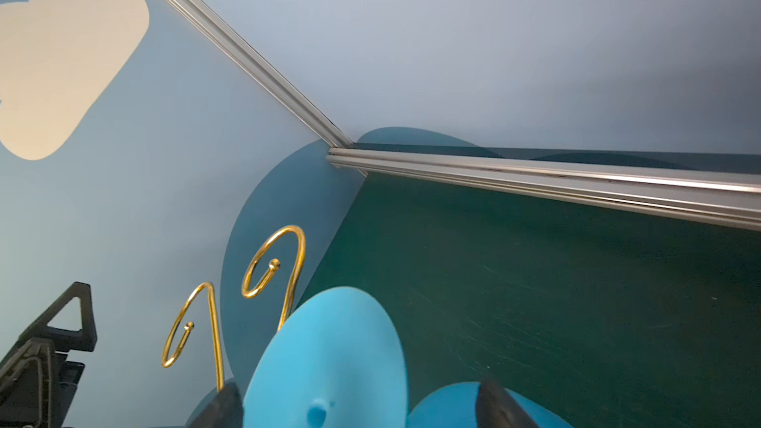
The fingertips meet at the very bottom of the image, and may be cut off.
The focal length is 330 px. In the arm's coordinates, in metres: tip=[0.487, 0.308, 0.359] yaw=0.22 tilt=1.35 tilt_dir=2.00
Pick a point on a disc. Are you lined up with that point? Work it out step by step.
Disc: pixel (327, 390)
Spot straight below the gripper: (350, 398)
Error right in the picture ≈ -0.010 m
Error up in the picture ≈ 0.004 m
Picture right, in the arm's axes = (cos(yaw), sin(yaw)) = (cos(0.22), sin(0.22)) = (0.976, 0.218)
Picture up, in the arm's axes = (-sin(yaw), cos(yaw)) = (-0.218, 0.976)
Move = error right × picture right + error up × picture up = -0.010 × (0.976, 0.218) + 0.004 × (-0.218, 0.976) = (-0.011, 0.002) m
Goal = tip + move = (0.487, 0.308) + (-0.011, 0.002) = (0.476, 0.310) m
Distance to move = √((-0.011)² + 0.002²) = 0.011 m
Lined up (within 0.02 m)? 0.011 < 0.02, so yes
